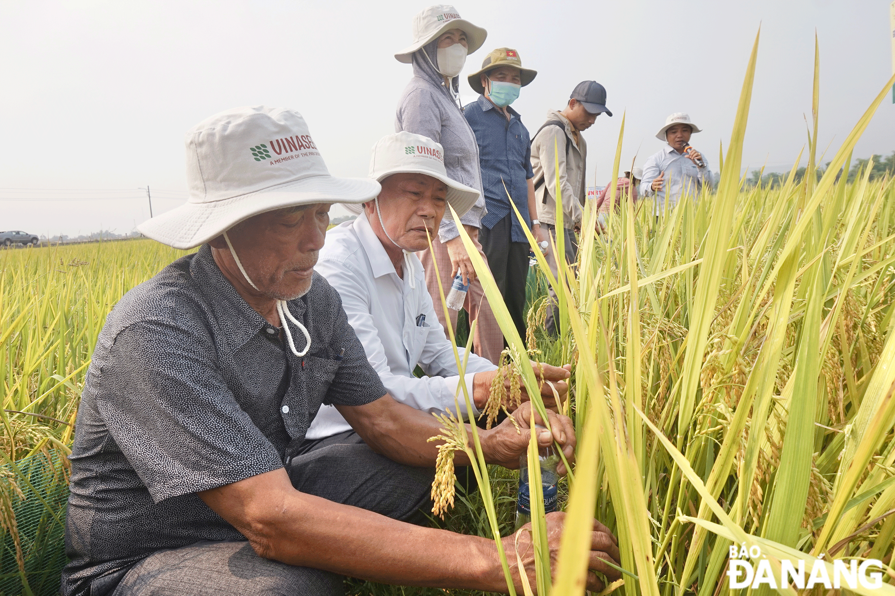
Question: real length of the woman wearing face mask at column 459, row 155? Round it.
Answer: Approximately 138 cm

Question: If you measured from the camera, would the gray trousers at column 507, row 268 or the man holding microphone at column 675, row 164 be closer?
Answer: The gray trousers

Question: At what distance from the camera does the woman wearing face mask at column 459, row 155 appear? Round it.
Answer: Approximately 274 cm

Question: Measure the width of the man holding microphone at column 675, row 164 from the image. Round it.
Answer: Approximately 42 cm

